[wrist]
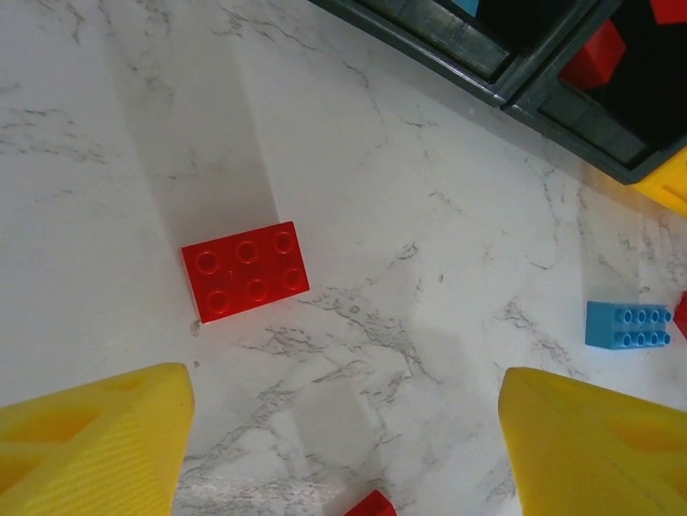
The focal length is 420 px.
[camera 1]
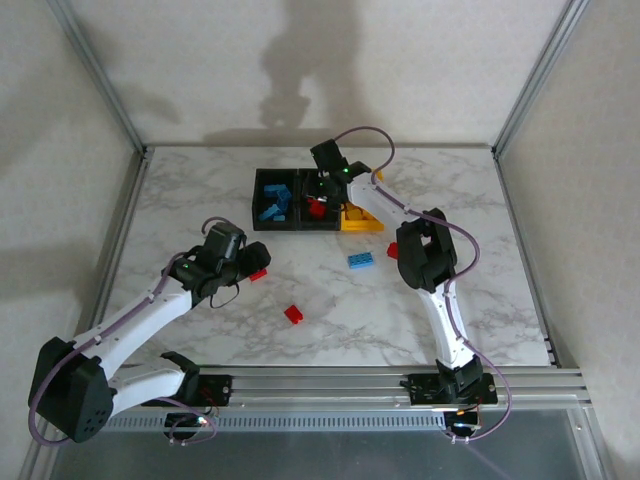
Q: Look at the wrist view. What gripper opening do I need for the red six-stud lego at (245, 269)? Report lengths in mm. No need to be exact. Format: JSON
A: {"result_mm": 31}
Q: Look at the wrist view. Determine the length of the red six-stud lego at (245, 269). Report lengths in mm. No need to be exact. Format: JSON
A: {"result_mm": 47}
